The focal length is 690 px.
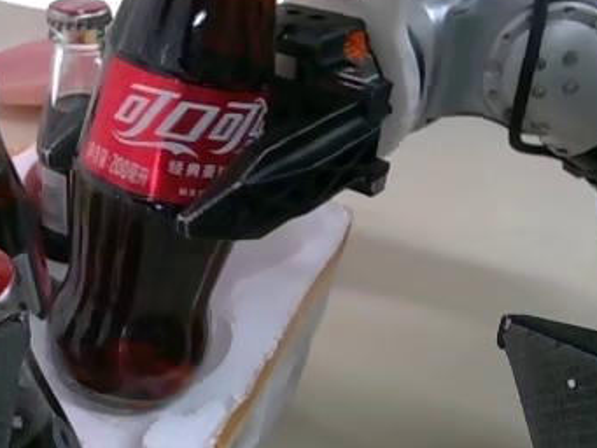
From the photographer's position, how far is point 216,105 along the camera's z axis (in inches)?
7.27

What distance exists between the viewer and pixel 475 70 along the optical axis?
11.96 inches

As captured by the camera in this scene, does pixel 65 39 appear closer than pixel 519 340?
No

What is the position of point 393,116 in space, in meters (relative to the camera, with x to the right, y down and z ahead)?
(0.032, -0.038, 0.255)

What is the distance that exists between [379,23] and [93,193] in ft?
0.366

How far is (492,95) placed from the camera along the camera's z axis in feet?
1.000

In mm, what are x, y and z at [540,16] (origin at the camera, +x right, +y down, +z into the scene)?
(90, -78, 282)

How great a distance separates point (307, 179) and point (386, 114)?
0.042m

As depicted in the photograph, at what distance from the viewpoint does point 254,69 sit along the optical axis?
18.7 centimetres

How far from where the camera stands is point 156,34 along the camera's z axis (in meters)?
0.180

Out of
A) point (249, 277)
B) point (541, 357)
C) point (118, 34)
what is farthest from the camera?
point (249, 277)

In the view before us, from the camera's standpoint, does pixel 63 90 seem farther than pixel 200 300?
Yes

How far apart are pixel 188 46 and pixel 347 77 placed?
0.064 meters

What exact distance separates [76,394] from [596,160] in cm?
23.6

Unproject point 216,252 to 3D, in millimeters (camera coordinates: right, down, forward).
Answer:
(-25, 9, 207)

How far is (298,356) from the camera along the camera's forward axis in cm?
33.2

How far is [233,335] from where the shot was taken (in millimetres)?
259

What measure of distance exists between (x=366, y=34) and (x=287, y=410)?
0.196 metres

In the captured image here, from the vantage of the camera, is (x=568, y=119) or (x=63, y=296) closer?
(x=63, y=296)

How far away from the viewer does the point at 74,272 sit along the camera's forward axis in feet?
0.708

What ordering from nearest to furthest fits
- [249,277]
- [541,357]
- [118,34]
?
[541,357] → [118,34] → [249,277]

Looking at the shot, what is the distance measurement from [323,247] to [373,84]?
0.326 ft

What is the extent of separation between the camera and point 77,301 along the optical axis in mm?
216
